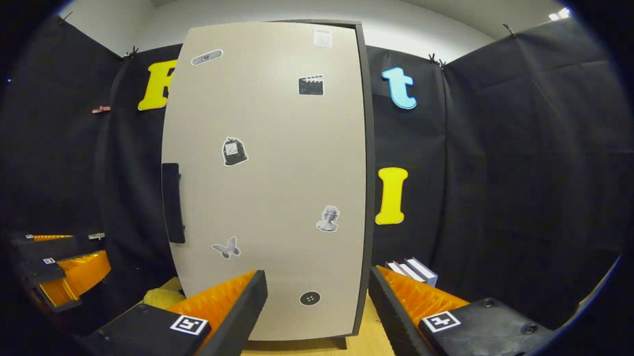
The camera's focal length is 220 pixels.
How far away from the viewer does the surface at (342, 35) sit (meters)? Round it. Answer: 0.13 m.
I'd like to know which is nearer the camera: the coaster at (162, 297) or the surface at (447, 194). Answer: The coaster at (162, 297).
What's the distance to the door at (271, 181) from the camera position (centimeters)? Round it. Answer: 12 cm.
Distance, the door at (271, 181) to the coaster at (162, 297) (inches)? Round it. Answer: 9 in.
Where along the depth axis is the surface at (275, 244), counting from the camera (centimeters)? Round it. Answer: 12 cm.
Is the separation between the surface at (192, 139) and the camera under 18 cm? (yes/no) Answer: Yes.
